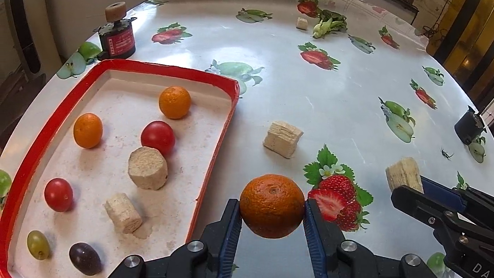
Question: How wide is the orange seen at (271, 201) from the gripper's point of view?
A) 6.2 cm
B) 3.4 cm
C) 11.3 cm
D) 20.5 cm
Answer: B

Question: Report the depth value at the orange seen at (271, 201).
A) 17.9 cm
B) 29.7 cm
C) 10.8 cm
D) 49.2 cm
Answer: C

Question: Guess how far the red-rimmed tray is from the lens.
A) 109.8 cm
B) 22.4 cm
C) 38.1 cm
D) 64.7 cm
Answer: B

